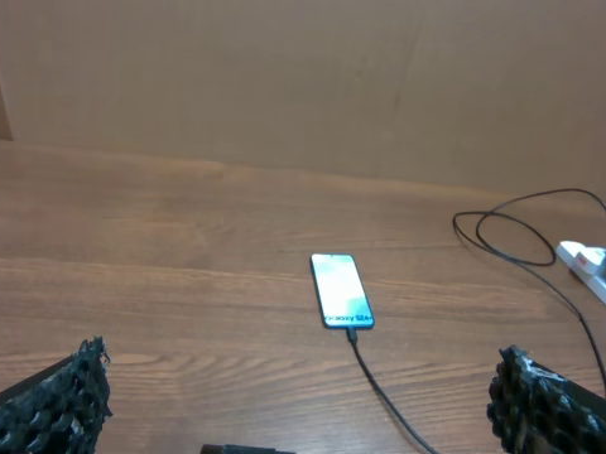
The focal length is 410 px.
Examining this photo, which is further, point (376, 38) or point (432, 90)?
point (432, 90)

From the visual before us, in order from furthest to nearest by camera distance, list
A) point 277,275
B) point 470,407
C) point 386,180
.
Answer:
point 386,180 → point 277,275 → point 470,407

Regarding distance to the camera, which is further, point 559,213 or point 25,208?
point 559,213

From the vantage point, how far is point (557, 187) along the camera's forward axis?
107.6 cm

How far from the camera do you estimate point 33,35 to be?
0.768 metres

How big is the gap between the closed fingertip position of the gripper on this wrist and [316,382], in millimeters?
439

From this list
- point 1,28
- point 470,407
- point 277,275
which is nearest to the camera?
point 470,407

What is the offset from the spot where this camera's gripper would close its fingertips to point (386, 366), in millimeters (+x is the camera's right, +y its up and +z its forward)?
(112, -151, 448)

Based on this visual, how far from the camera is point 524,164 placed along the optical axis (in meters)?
1.025

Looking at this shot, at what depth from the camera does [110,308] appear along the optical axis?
549 mm

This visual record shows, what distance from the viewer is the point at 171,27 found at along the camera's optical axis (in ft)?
2.557

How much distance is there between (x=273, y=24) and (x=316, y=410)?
0.691 metres

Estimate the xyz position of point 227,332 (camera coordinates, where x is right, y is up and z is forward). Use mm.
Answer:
(-100, -141, 547)

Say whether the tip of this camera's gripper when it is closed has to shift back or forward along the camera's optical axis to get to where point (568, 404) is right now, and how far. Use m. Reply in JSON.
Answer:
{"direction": "back", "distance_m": 0.025}

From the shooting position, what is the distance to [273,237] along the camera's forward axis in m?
0.736

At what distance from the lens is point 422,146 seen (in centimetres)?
97.2

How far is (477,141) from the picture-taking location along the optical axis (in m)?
0.979

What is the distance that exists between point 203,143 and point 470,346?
2.203ft

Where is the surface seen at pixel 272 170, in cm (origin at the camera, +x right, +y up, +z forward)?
(-7.0, 12.8, 94.1)

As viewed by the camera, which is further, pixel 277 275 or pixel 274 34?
pixel 274 34

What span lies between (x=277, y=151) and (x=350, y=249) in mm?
327

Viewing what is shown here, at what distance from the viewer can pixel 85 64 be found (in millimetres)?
804

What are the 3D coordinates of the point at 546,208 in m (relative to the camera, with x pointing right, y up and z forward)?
(0.604, 0.045, 1.010)

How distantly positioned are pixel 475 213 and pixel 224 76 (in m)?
0.625

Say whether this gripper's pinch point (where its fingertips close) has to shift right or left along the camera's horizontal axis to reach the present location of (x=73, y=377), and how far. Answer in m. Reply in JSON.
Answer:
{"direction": "left", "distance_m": 0.046}

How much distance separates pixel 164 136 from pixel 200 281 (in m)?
0.425
